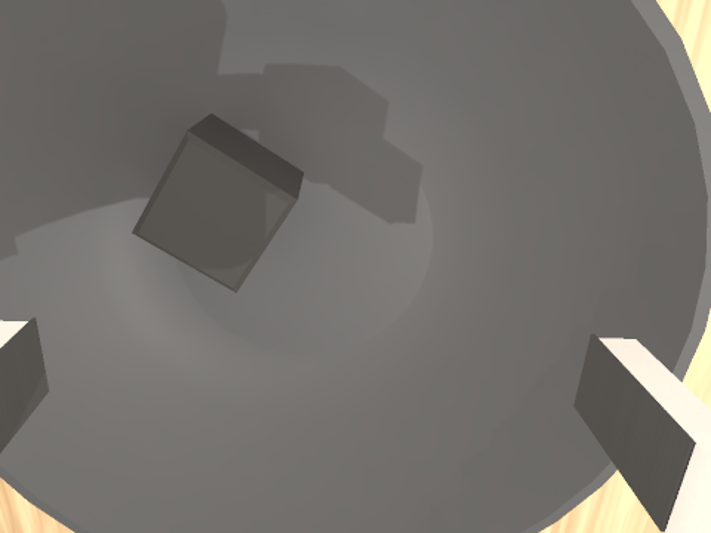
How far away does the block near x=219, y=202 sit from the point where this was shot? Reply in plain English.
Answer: Roughly 12 centimeters from the viewpoint.
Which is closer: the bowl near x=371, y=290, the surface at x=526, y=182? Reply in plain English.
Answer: The surface at x=526, y=182 is in front.
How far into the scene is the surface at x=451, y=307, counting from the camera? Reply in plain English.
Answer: Somewhere near 17 centimeters.
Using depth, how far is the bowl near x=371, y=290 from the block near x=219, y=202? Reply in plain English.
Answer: Best guess: 6 centimeters.
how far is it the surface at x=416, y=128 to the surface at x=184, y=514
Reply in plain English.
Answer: ~13 centimeters
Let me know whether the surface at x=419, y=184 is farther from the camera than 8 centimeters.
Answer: Yes.
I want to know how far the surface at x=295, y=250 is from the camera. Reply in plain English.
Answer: About 16 centimeters.
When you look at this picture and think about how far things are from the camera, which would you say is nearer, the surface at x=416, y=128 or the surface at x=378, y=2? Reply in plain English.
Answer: It looks like the surface at x=378, y=2 is nearer.
